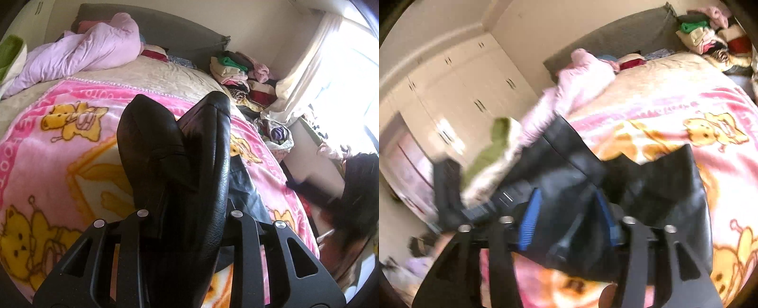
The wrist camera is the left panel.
the point at 253,105 distance from lens: 1.62 meters.
real distance the point at 98,197 to the point at 246,226: 0.26 meters.
the point at 121,186 distance to camera: 0.26 meters.
further back: the point at 246,226 or the point at 98,197: The point at 98,197.
the point at 101,166 camera depth: 0.27 meters.
dist the point at 232,49 to the point at 87,86: 2.19 meters.
est. distance the point at 121,186 to the point at 253,105: 1.76 meters.
